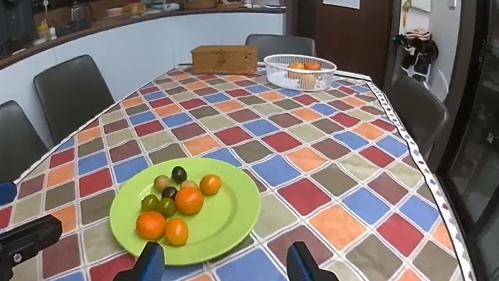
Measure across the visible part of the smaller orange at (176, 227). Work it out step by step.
Physical size ≈ 3.5 cm
Edges: (176, 218), (176, 246)
Size in the image = 246 - 218 = 28 px
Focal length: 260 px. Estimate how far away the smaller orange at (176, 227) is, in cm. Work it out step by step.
Depth = focal length · physical size / size in the image = 260 · 3.5 / 28 = 32.5 cm
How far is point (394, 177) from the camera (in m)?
0.432
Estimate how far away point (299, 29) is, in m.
2.034
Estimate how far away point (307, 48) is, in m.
1.176
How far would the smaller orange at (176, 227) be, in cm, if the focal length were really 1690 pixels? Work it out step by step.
Depth = focal length · physical size / size in the image = 1690 · 3.5 / 28 = 211.2 cm
